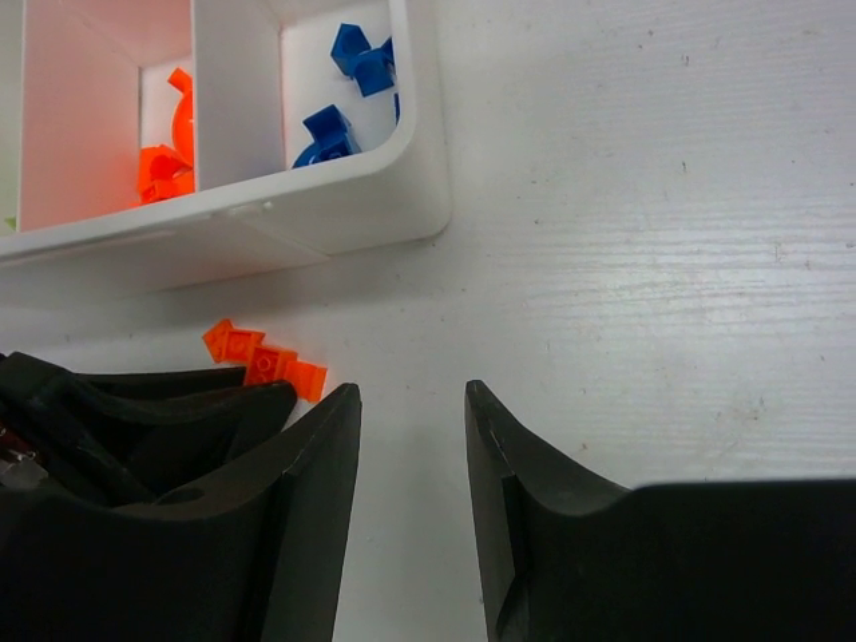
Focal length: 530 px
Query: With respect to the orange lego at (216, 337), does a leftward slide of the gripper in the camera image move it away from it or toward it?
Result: Toward it
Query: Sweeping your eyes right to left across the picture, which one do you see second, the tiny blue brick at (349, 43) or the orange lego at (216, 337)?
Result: The orange lego
